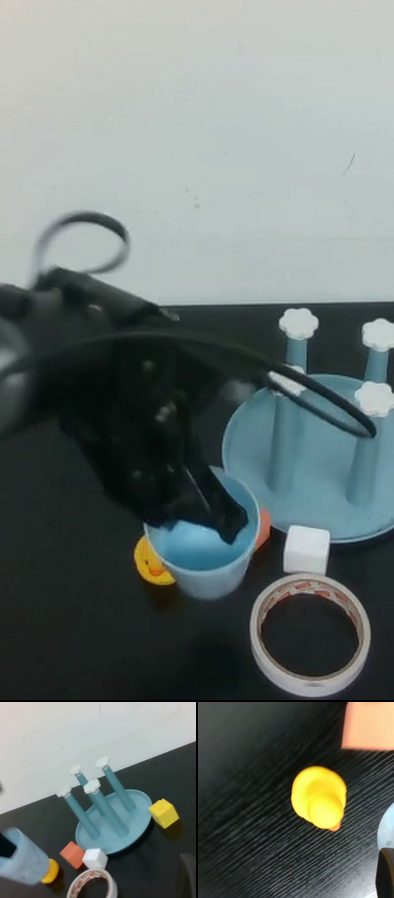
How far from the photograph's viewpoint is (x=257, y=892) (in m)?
0.258

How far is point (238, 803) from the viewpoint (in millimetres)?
248

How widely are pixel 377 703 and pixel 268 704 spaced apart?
0.306ft

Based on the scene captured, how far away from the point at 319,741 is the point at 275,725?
0.042 m

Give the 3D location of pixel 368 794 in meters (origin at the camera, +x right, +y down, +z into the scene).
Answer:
(0.067, -0.005, 0.244)

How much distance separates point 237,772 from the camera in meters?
0.245

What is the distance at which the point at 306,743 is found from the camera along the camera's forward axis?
0.238 metres

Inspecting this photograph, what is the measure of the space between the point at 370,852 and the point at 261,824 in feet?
0.350

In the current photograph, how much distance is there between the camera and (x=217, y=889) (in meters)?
0.256

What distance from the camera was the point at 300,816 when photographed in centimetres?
24.7

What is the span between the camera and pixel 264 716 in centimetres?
23.9

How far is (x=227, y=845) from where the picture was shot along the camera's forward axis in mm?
252

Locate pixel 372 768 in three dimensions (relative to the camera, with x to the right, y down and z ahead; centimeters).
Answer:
(7.0, -2.8, 24.1)

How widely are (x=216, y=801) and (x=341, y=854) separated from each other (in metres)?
0.127

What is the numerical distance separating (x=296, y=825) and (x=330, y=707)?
0.364 feet

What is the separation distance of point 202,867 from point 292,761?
13.2 cm

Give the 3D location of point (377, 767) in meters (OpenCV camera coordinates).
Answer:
(0.074, -0.030, 0.241)

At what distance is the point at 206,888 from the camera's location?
25.7 cm
